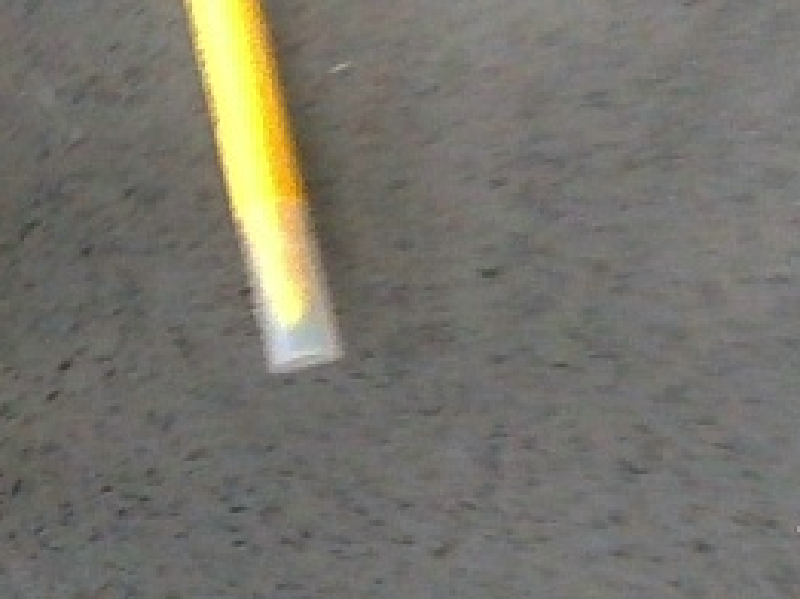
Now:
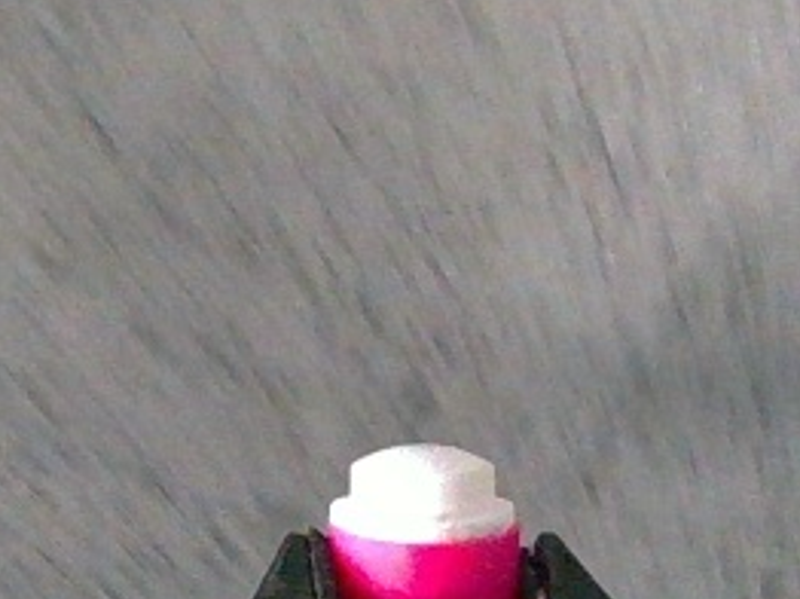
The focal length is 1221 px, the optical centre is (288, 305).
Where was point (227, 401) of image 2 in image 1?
out of view
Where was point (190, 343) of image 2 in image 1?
out of view
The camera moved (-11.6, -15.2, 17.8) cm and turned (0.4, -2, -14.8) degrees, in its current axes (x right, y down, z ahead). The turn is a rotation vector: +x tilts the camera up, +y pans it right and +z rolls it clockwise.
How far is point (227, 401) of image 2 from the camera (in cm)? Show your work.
In image 1: out of view, so can't triangulate
Depth by eye ≈ 17.0 cm
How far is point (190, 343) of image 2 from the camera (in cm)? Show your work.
In image 1: out of view, so can't triangulate
Depth by eye ≈ 17.3 cm
